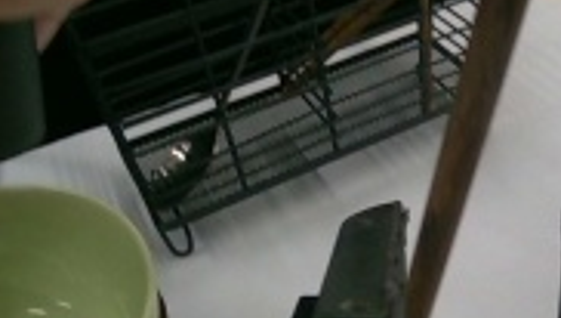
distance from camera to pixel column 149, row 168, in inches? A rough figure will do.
Maybe 15 in.
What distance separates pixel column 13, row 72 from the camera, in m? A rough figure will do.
Its depth is about 0.15 m.
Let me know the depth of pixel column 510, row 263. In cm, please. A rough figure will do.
About 31 cm from the camera.
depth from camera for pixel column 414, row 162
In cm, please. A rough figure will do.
39 cm, roughly.
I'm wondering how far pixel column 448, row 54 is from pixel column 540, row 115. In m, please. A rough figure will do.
They're about 0.07 m apart.
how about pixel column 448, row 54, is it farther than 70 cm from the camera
nope
